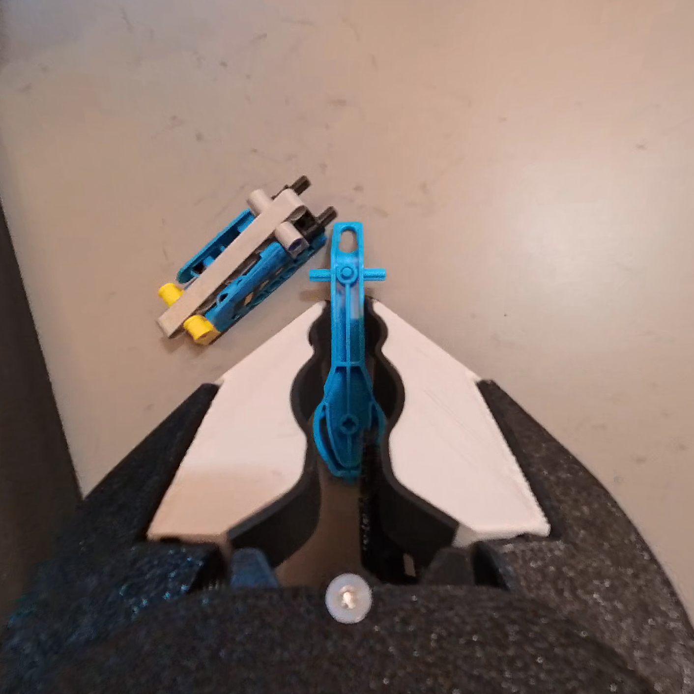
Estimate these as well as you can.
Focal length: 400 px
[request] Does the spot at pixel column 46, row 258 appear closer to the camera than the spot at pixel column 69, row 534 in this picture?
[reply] no
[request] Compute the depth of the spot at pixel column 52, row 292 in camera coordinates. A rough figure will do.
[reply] approx. 17 centimetres
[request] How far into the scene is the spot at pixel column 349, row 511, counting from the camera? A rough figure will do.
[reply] approx. 15 centimetres
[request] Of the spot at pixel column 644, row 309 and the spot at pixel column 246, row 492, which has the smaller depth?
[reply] the spot at pixel column 246, row 492
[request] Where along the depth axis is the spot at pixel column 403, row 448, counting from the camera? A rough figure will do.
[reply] approx. 8 centimetres
